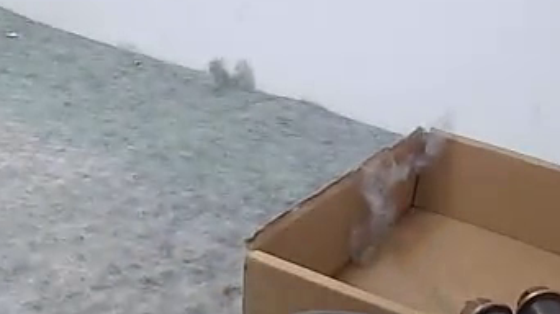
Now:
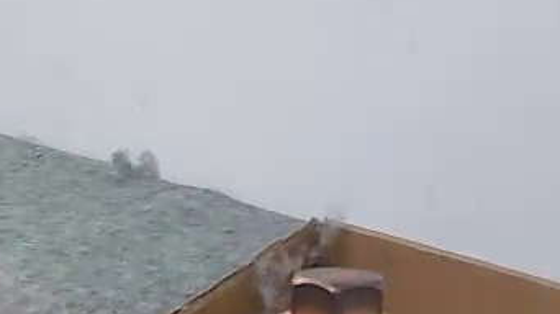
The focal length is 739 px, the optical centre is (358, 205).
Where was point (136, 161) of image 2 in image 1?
[232, 70]
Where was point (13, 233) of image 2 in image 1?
[118, 136]
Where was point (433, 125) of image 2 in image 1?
[545, 35]
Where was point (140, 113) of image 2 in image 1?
[237, 21]
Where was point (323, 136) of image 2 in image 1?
[426, 46]
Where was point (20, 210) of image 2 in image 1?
[123, 115]
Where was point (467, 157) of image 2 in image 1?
out of view
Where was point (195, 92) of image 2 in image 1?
out of view
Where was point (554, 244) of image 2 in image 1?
out of view
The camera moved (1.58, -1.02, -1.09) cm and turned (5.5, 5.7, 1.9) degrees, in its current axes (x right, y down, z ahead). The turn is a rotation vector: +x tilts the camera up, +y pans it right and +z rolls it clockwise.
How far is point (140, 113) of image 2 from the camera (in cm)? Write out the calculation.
In image 1: (237, 21)
Lens distortion: small
Without the rotation = (237, 21) rotated by (-5.5, -5.7, -1.9) degrees = (158, 97)
Disparity in x = 158 - 140 = 18 px
Pixels from centre = 158 - 358 = -200 px
Depth = (focal length * move right - pixels from centre * move ahead) / disparity = (739 * 1.58 - (-200) * (-1.09)) / 18 = (1167.62 - 218) / 18 = 949.62 / 18 = 52.8 cm
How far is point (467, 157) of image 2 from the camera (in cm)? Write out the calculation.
In image 1: out of view, so can't triangulate
Depth: about 45.7 cm
